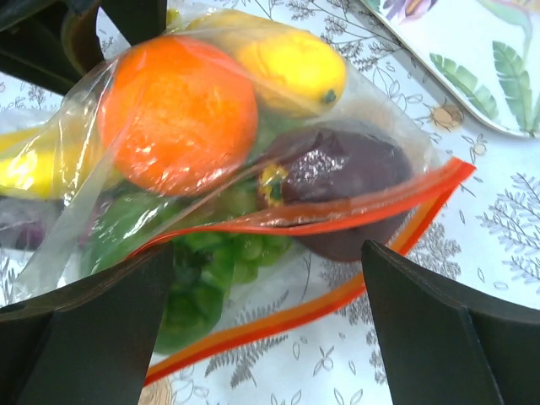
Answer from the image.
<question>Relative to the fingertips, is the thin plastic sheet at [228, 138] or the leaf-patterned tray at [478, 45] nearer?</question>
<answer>thin plastic sheet</answer>
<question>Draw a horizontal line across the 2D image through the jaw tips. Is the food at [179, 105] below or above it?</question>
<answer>above</answer>
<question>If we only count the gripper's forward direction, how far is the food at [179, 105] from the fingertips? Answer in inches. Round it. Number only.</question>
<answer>2</answer>
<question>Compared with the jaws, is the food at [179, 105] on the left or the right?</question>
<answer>left</answer>
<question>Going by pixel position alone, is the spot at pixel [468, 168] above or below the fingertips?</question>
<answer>above</answer>
